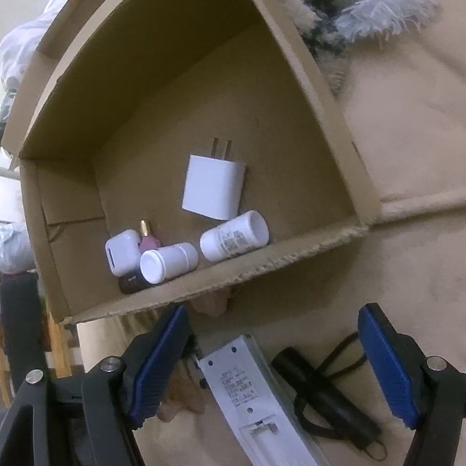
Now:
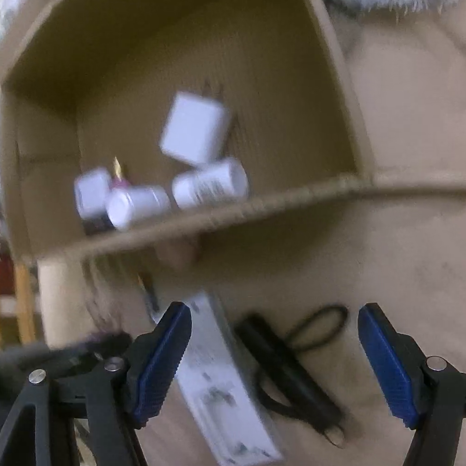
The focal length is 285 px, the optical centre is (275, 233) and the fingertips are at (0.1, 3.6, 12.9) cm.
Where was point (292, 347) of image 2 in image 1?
[327, 374]
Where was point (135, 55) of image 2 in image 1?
[143, 115]
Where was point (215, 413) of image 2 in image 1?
[261, 443]
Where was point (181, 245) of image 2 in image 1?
[214, 296]
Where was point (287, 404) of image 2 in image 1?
[328, 427]
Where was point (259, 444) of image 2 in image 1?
out of view
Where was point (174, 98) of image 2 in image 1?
[188, 156]
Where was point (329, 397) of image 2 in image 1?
[366, 416]
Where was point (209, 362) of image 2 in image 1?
[252, 397]
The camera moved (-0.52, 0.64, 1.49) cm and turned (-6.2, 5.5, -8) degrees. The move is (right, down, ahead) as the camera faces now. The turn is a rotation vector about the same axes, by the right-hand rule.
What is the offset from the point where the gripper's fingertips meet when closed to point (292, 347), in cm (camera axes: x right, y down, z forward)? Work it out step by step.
Match in image 1: (327, 374)
Lens distortion: too large to triangulate
Estimated depth ≈ 16.3 cm
Right of the camera ≈ 1.0 cm
Down from the camera ≈ 6.9 cm
Offset = (right, down, depth) − fingertips = (1.0, 6.9, 16.3) − (0.1, 3.6, 12.9) = (0.9, 3.3, 3.4) cm
Would the fingertips close on that exact spot? no
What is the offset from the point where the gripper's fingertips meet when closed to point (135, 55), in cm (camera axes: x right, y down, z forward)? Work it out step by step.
Match in image 1: (143, 115)
Lens distortion: too large to triangulate
Estimated depth ≈ 20.7 cm
Right of the camera ≈ -13.3 cm
Down from the camera ≈ -16.9 cm
Offset = (right, down, depth) − fingertips = (-13.3, -16.9, 20.7) − (0.1, 3.6, 12.9) = (-13.4, -20.5, 7.8) cm
Would the fingertips close on that exact spot? no
